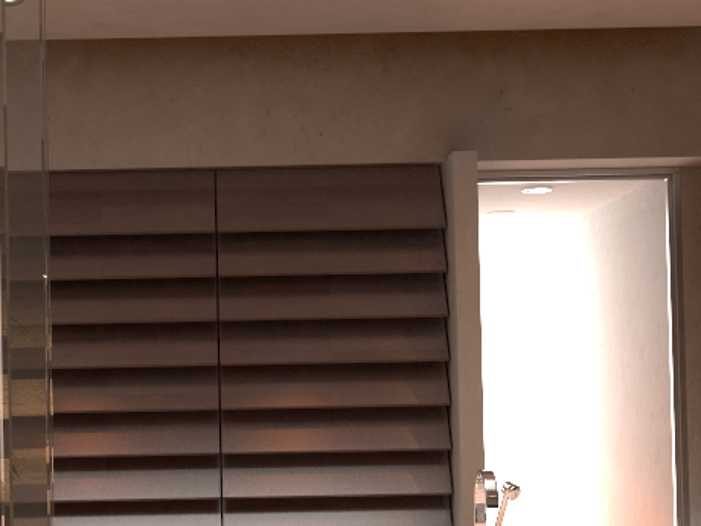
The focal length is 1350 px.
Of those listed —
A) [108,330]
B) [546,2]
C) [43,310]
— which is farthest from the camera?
[108,330]

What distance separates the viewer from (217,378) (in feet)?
18.9

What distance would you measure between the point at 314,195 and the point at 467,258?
0.73 m

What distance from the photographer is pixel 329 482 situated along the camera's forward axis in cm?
572

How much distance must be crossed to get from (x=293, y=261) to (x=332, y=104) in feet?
2.33

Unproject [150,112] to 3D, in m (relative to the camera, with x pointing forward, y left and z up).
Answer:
(5.87, 0.87, 0.65)

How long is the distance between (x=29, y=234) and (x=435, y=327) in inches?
170

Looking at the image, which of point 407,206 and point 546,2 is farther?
point 407,206

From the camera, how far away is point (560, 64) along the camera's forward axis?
6.05 meters

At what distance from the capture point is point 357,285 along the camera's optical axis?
19.3 feet

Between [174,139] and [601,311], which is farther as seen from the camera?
[601,311]

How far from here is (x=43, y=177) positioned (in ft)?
5.82

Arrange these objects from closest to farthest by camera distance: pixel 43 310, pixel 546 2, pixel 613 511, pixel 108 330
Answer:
pixel 43 310, pixel 546 2, pixel 108 330, pixel 613 511

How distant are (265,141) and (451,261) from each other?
0.96m

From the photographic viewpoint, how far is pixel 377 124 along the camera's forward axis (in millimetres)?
5949

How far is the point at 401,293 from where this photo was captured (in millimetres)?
5861

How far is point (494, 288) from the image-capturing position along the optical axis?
6.22 meters

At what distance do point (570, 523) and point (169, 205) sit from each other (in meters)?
2.29

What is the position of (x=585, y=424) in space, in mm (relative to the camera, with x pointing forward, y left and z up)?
(6192, -1058, -733)

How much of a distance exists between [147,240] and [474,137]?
1.48 meters

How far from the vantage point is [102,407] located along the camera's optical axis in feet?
18.5

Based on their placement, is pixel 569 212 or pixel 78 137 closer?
pixel 78 137

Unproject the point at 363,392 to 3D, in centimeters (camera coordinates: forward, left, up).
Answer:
(578, -5, -55)
